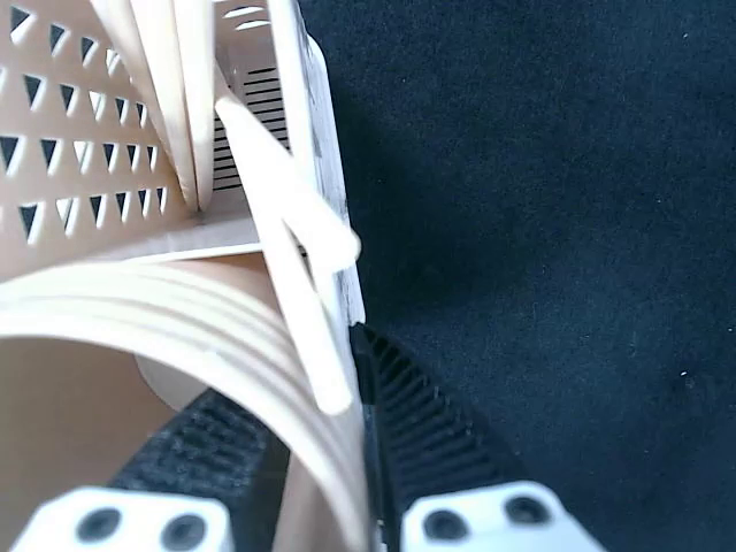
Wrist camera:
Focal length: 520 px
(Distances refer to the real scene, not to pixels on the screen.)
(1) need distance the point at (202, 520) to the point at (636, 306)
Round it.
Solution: The distance is about 9 inches.
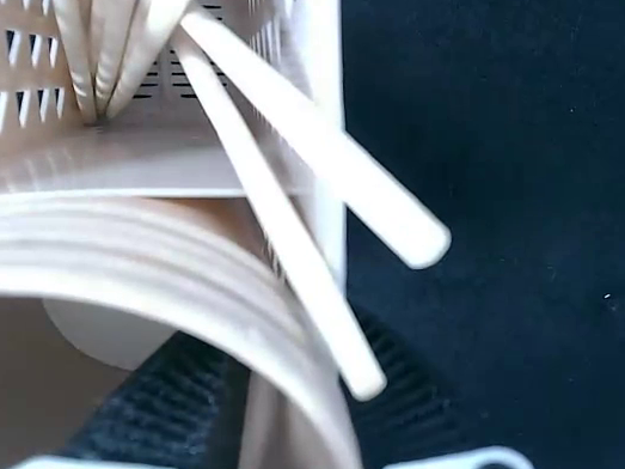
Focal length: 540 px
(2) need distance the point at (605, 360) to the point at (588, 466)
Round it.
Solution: The distance is about 3 inches.
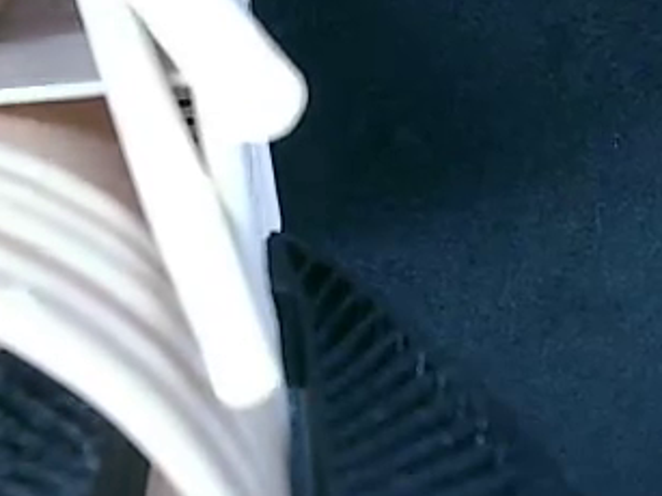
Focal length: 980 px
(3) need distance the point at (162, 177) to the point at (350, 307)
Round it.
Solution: The distance is about 1 inch.
